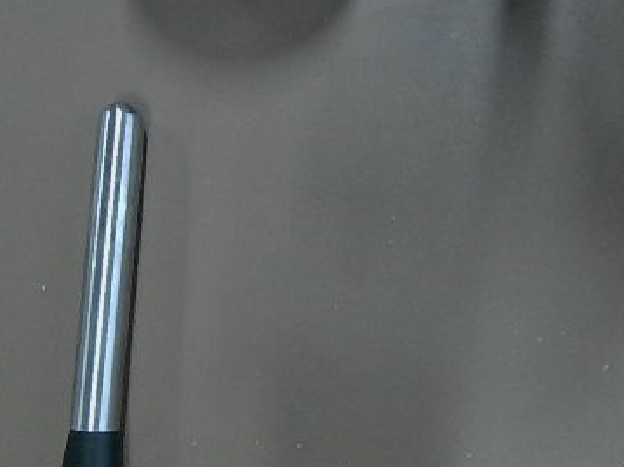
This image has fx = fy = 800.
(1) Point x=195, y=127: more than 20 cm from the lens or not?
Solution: yes
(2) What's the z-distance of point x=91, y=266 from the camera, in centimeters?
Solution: Point x=91, y=266 sits about 41.9 cm away.
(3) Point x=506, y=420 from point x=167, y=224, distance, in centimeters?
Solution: Roughly 20.4 cm.
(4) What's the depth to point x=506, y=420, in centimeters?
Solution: I'd say 38.9 cm.
